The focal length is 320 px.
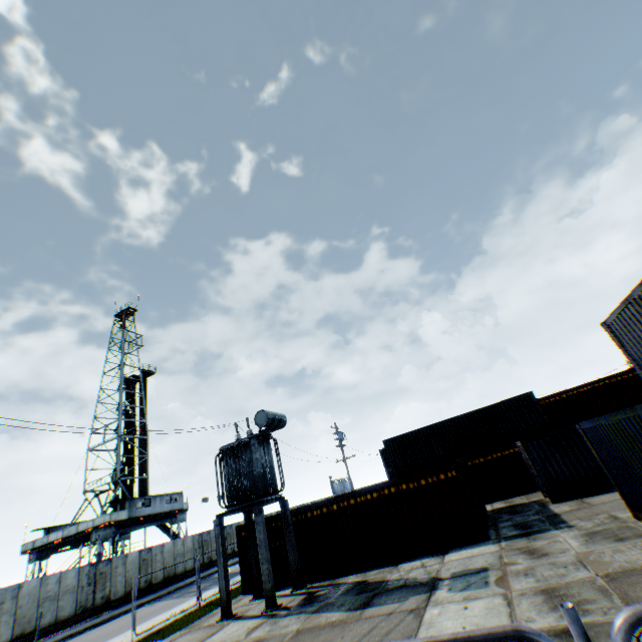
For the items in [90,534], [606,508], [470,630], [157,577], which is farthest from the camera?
[90,534]

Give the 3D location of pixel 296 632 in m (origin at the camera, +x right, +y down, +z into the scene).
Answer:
(-0.70, 8.83, 9.10)

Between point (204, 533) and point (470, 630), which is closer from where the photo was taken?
point (470, 630)

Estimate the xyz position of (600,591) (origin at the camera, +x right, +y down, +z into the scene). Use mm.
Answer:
(5674, 5491, 6520)

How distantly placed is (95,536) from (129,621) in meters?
15.3

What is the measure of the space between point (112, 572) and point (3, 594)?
7.07m

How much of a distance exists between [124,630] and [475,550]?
18.6 meters

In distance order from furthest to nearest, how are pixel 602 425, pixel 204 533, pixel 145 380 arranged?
pixel 145 380 > pixel 204 533 > pixel 602 425

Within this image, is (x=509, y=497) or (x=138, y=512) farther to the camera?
(x=138, y=512)

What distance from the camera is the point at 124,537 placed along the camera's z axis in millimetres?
40469

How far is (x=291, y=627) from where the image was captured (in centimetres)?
961

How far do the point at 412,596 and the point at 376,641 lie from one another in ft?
8.35

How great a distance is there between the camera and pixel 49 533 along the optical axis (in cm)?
3556

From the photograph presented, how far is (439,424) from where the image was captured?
26.2 meters

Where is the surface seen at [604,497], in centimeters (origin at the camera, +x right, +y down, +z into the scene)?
(1241, 771, 1405)

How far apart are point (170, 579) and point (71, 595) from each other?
335 inches

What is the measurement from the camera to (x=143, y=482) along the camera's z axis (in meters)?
39.8

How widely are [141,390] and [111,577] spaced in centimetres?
2414

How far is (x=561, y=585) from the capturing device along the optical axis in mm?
7258

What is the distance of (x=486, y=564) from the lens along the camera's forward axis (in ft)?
33.0

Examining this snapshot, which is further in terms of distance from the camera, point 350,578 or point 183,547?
point 183,547

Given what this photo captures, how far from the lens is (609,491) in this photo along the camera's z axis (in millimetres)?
14891

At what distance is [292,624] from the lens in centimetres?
983
